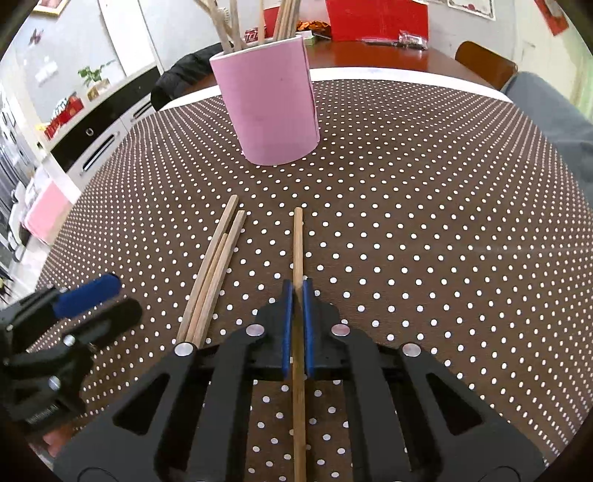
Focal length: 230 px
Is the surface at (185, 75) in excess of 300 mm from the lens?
Yep.
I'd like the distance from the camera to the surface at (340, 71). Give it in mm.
353 mm.
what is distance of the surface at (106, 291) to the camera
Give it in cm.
11.3 cm.
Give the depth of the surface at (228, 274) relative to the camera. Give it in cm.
14.4 cm.
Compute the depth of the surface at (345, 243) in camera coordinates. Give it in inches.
5.6 in.
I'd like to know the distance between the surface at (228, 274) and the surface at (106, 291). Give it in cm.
9.4 cm.
